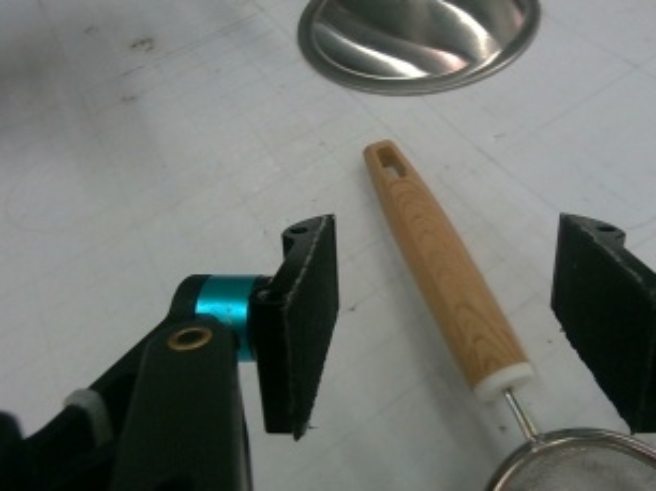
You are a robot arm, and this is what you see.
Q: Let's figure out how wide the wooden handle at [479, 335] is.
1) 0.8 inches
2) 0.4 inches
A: 1
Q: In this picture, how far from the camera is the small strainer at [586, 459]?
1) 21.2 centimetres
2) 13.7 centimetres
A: 2
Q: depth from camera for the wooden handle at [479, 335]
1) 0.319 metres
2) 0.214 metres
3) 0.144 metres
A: 3
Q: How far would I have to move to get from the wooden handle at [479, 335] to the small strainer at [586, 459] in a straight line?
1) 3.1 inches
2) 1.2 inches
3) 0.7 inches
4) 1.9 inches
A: 4
